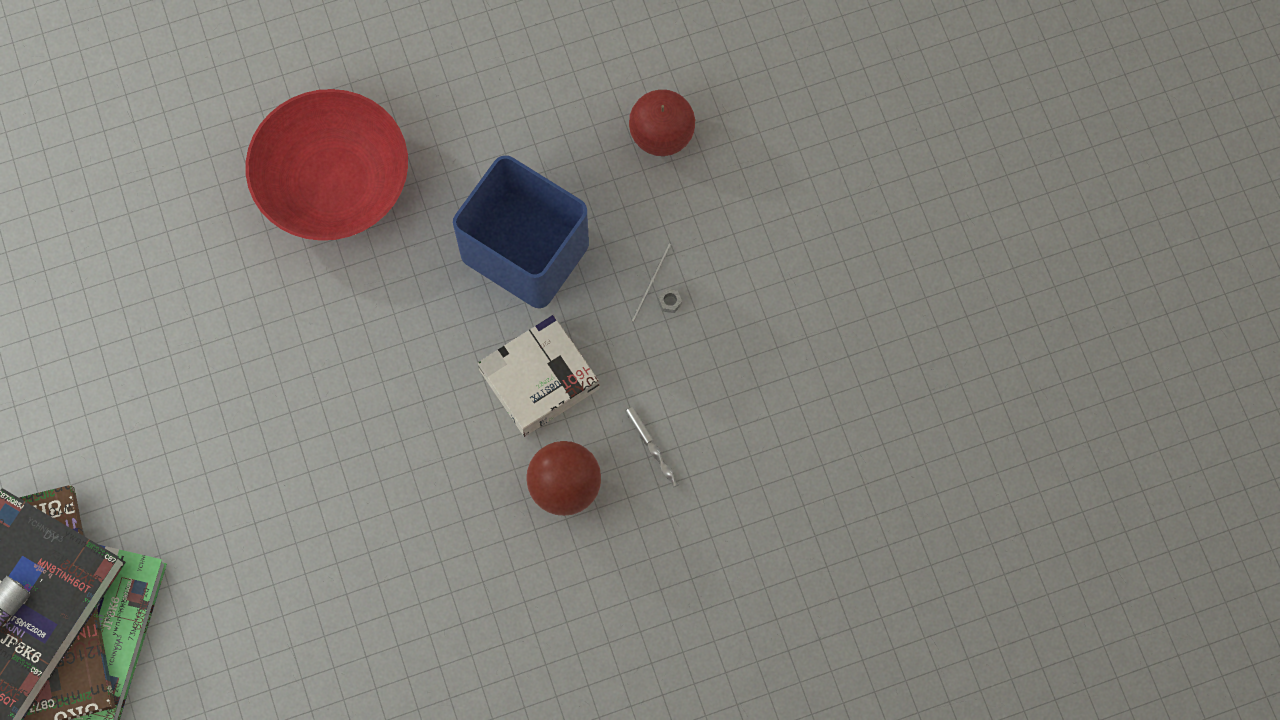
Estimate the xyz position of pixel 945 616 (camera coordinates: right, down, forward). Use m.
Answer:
(0.272, 0.229, 1.762)

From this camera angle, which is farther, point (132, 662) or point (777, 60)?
point (777, 60)

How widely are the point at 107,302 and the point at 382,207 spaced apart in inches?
10.65

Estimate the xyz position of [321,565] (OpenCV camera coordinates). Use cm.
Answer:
(-28.6, 18.4, 177.2)

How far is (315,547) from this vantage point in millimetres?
1776

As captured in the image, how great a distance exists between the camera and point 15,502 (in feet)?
5.66

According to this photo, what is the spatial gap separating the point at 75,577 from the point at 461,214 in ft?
1.52

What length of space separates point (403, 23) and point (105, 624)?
25.05 inches

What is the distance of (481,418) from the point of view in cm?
181.1

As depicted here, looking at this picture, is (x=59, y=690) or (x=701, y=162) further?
(x=701, y=162)

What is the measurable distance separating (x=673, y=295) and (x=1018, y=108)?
38.4 centimetres

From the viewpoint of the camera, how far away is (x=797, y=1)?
1.93 meters

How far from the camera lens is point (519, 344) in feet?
5.91

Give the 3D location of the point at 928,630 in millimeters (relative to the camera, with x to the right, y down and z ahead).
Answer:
(257, 241, 1759)

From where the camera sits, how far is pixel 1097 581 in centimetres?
177.2

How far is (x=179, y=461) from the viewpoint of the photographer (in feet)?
5.90

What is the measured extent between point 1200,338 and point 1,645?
3.637 feet

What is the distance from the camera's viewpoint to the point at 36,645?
168.9 cm

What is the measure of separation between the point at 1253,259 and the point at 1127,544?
305 millimetres

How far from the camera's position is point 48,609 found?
5.570 feet
